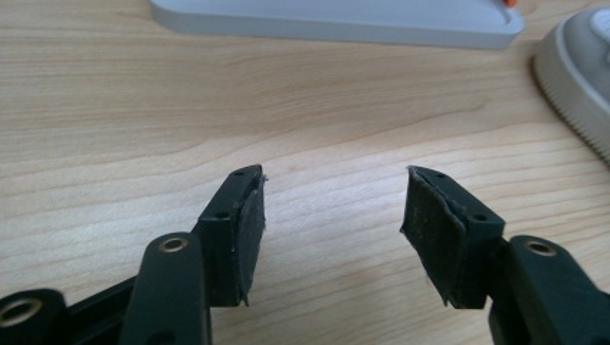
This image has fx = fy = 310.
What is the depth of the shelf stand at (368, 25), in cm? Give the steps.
True span ≈ 23.1 cm
Endpoints: (163, 25), (522, 25)
Apparent span = 522 - 163 = 359 px
Depth = focal length × true span / apparent span = 310 × 23.1 / 359 = 19.9 cm
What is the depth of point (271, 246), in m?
0.121
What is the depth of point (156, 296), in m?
0.054
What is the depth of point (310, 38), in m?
0.187
